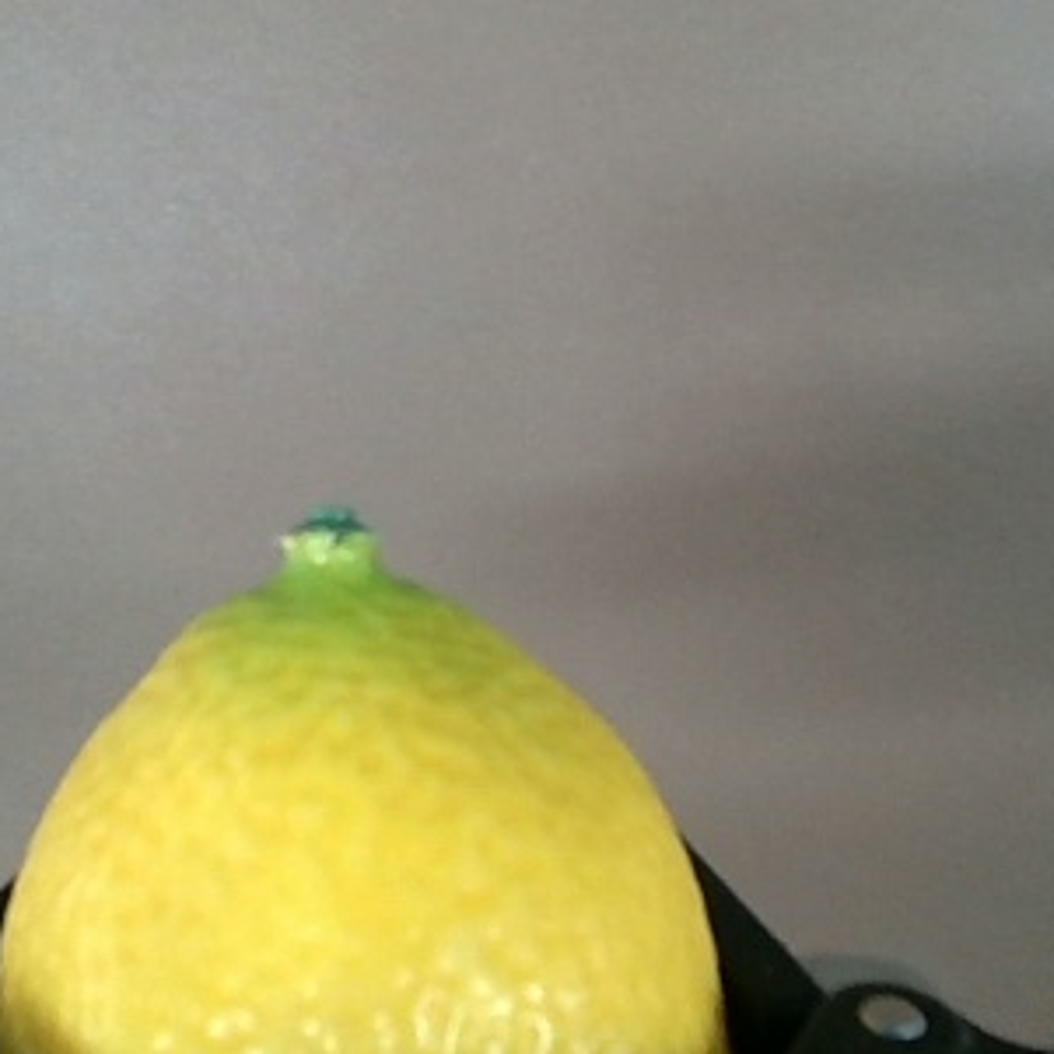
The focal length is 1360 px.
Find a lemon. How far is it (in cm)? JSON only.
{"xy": [358, 933], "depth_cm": 9.6}
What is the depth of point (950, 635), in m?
0.360
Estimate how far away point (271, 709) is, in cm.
10.8
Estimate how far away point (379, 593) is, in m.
0.123
